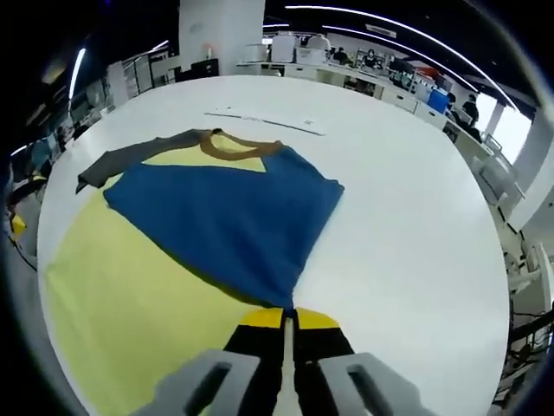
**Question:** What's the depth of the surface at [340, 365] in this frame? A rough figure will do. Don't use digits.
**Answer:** five centimetres

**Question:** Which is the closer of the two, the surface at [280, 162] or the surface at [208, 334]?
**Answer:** the surface at [208, 334]

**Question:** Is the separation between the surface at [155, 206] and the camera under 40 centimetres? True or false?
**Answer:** true

